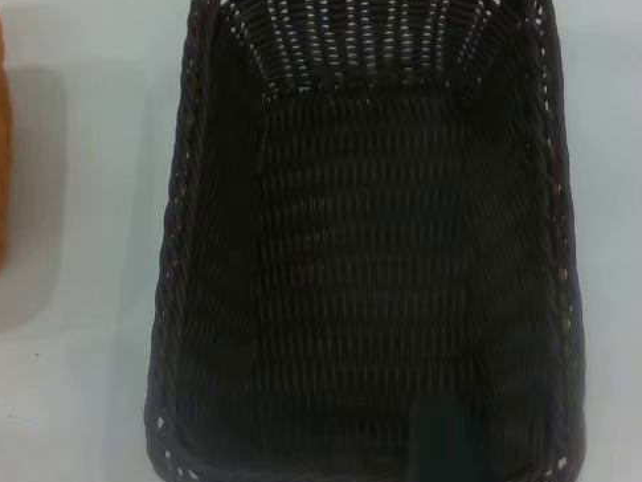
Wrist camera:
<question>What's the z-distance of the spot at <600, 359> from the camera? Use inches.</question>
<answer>Roughly 18.4 in.</answer>
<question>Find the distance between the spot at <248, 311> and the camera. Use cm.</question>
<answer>It's about 46.9 cm away.</answer>
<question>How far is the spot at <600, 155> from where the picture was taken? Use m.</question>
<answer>Roughly 0.515 m.</answer>
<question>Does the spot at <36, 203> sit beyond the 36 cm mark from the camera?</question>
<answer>yes</answer>
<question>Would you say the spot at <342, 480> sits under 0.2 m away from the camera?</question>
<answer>no</answer>
